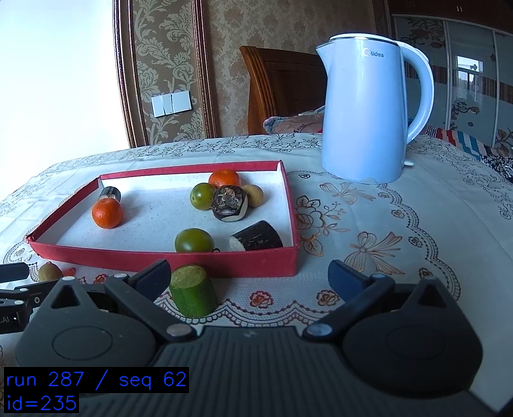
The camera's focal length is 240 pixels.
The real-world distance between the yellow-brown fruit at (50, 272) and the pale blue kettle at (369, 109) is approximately 0.455 m.
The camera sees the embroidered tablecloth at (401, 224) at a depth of 0.237 m.
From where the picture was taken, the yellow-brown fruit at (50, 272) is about 0.177 m away.
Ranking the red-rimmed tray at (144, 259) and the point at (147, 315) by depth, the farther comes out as the red-rimmed tray at (144, 259).
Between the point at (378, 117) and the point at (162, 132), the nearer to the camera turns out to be the point at (378, 117).
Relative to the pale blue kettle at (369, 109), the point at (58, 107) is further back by 0.378 m.
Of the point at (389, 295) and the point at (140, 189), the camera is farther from the point at (140, 189).
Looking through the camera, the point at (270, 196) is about 0.316 m away.
